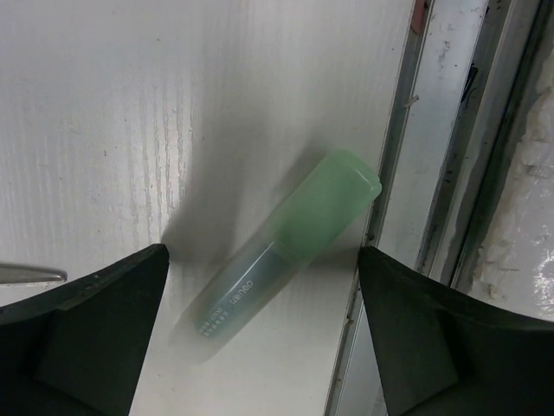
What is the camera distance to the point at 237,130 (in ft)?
0.425

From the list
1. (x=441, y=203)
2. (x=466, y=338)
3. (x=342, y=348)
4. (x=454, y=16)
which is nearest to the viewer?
(x=466, y=338)

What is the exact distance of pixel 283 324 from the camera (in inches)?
6.18

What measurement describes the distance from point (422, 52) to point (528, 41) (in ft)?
0.117

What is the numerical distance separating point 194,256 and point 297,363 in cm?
7.3

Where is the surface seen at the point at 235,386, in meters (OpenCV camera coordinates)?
(-0.020, 0.088, 0.171)

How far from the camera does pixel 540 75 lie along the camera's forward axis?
0.389 feet

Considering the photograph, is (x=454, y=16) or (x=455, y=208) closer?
(x=454, y=16)

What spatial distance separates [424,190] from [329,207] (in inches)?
1.61

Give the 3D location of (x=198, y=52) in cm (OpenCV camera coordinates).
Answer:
(-2.7, -5.8, 12.1)

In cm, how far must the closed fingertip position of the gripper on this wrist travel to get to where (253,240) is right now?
1.0

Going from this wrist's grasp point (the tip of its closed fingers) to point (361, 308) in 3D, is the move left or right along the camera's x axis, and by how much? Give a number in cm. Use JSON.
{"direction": "right", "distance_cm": 4.6}

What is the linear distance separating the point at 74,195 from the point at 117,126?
3.6cm

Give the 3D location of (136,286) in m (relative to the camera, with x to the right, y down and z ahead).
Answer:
(-0.047, 0.025, 0.116)

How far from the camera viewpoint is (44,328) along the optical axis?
0.070 m

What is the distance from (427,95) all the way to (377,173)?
0.033 meters

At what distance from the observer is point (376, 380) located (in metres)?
0.167

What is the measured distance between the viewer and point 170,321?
6.28 inches

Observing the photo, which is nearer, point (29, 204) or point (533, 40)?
point (533, 40)

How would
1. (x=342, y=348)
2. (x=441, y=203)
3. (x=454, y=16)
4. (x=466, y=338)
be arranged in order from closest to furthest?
1. (x=466, y=338)
2. (x=454, y=16)
3. (x=441, y=203)
4. (x=342, y=348)

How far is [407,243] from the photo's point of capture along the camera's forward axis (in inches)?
5.60

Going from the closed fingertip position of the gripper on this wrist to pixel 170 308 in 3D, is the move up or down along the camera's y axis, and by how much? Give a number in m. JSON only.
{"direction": "down", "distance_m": 0.028}

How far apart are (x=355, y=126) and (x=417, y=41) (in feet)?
0.115

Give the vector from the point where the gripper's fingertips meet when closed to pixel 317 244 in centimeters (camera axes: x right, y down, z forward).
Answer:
(2.2, -0.5, -2.0)

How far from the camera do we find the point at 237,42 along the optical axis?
119 mm

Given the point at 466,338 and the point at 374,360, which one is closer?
the point at 466,338

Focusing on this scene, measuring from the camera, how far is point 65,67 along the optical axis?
0.125m
